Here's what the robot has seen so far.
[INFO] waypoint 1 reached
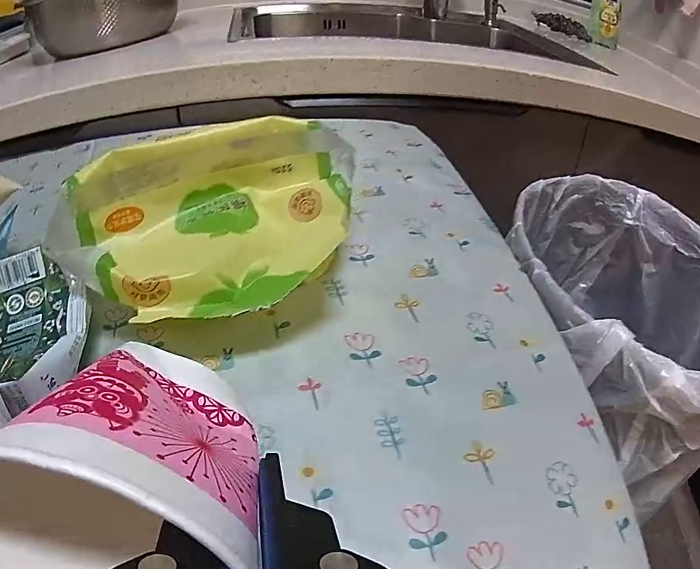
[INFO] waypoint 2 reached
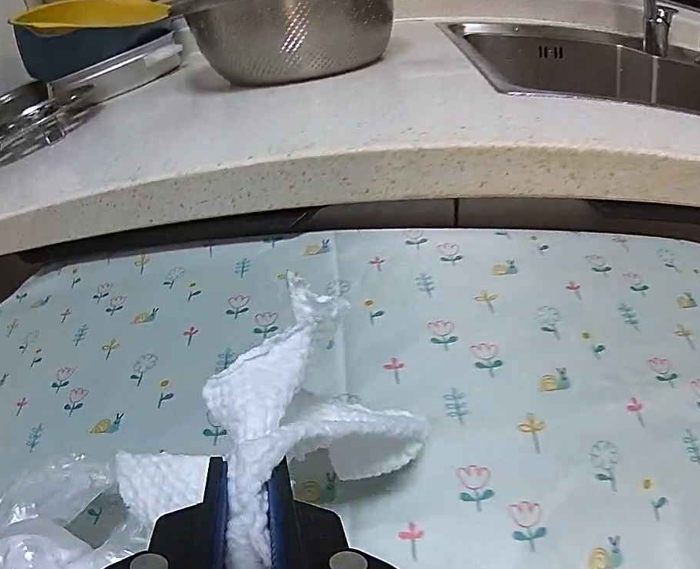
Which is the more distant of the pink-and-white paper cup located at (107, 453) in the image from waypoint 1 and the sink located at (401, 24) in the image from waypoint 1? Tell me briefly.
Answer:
The sink, I'd say.
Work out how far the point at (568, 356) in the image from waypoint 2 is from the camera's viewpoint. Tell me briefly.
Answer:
About 9.7 in from the camera.
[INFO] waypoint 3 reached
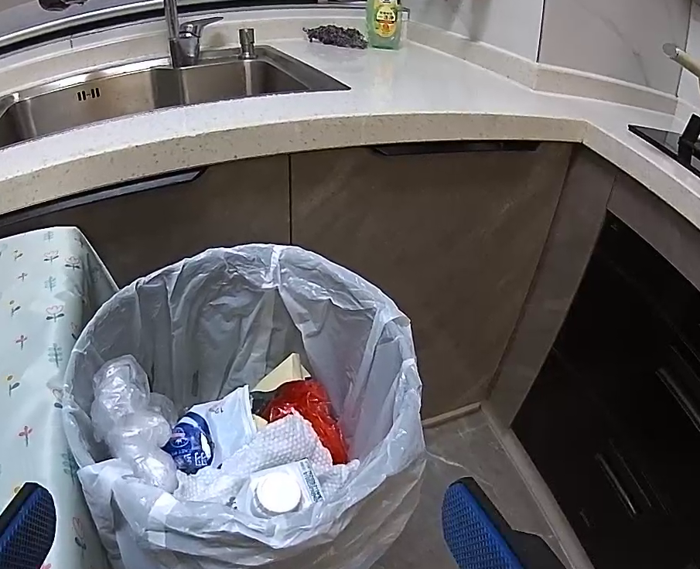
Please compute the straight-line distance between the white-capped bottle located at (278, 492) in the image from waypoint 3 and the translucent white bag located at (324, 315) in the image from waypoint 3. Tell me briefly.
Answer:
Around 6.9 in, point to point.
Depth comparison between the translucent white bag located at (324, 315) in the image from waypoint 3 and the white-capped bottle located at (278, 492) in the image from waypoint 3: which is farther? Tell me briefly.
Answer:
The translucent white bag, by depth.
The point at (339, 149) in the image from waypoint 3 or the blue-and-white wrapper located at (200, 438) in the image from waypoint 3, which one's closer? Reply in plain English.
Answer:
The blue-and-white wrapper located at (200, 438) in the image from waypoint 3, by the look of it.
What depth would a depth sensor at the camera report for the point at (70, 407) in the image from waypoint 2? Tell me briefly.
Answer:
Depth: 10.3 in.
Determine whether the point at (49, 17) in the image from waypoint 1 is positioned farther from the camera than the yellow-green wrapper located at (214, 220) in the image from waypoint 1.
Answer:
Yes.
